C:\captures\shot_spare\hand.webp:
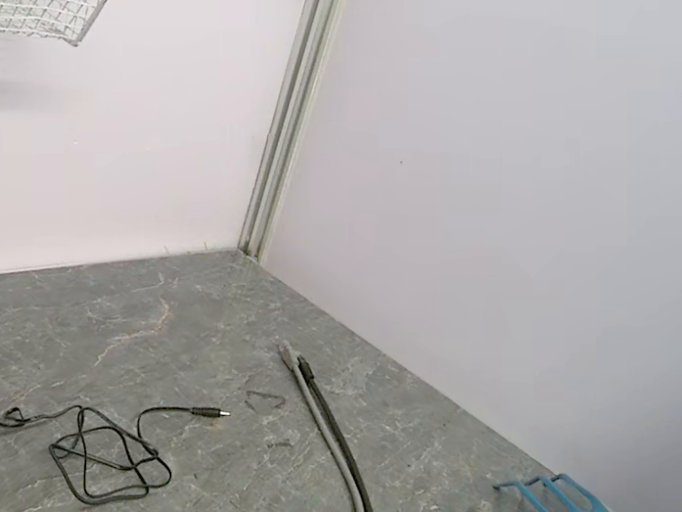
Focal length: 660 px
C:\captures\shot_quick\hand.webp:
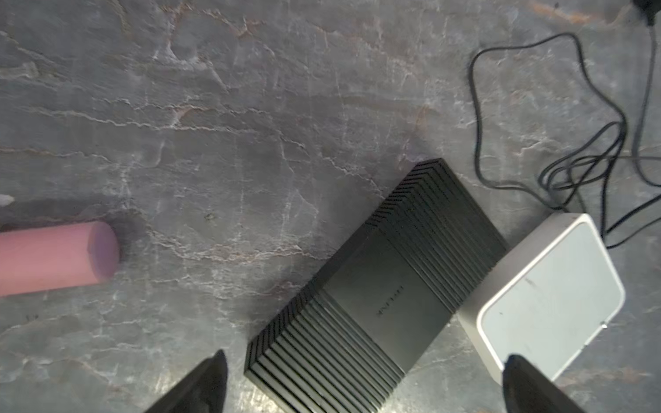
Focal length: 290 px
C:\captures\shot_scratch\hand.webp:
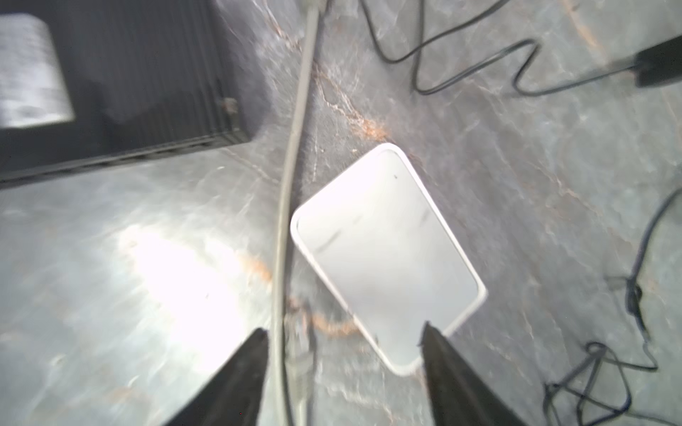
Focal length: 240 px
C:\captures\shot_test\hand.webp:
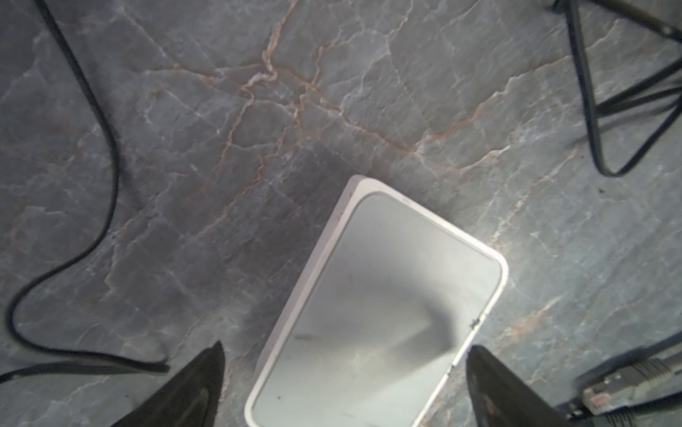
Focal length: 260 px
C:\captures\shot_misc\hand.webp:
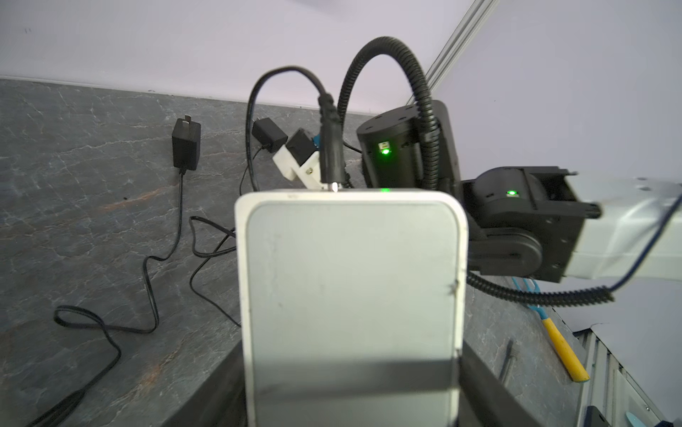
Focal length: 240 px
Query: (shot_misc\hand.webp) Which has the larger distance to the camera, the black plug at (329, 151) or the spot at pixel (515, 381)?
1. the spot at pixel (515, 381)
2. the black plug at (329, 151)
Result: 1
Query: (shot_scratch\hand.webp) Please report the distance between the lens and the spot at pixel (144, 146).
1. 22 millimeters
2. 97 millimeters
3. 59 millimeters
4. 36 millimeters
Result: 2
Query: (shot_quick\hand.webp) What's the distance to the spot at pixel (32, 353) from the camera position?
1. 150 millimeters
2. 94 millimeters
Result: 1
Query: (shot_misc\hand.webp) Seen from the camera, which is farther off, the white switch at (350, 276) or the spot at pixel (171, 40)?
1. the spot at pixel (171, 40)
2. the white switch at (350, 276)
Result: 1
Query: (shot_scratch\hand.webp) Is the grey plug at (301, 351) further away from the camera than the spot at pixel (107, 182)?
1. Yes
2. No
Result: 1
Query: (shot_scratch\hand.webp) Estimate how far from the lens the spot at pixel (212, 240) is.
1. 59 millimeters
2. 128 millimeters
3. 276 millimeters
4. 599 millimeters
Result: 2
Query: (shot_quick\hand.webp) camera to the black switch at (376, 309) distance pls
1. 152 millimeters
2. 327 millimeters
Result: 1
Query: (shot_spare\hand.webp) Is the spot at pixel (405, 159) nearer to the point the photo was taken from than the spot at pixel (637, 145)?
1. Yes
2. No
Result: 2
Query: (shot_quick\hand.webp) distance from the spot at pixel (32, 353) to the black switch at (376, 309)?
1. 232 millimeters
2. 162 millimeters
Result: 2
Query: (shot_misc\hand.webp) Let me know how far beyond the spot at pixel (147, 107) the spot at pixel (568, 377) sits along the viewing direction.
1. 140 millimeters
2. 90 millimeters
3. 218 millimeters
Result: 2
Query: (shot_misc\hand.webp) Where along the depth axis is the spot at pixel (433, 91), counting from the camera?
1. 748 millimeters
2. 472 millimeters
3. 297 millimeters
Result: 1
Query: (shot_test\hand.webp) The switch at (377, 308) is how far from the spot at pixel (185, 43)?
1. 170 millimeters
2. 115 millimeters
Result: 2
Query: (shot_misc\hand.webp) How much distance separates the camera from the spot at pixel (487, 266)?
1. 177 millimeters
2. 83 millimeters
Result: 1
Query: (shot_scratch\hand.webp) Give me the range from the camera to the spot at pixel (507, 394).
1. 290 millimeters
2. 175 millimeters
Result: 2
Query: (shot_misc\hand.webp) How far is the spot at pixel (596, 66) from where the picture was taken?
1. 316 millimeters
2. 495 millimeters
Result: 2
